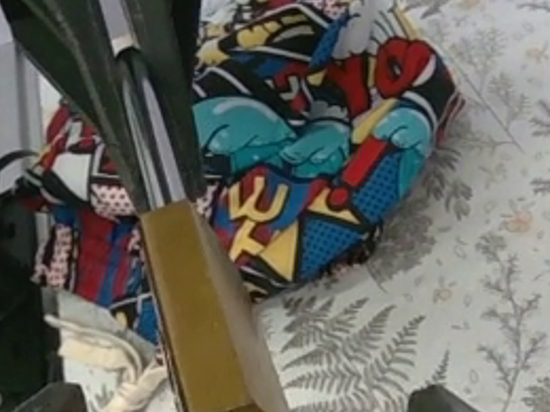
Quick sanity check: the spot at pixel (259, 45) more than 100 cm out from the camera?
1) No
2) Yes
1
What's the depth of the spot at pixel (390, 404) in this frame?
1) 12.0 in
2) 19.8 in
2
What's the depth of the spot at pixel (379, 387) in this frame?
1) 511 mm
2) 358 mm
1
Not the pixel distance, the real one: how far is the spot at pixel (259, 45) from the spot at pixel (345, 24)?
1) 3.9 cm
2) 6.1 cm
2
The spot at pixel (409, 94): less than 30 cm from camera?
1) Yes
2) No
2
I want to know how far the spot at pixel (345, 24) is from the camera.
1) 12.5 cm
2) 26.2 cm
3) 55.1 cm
3
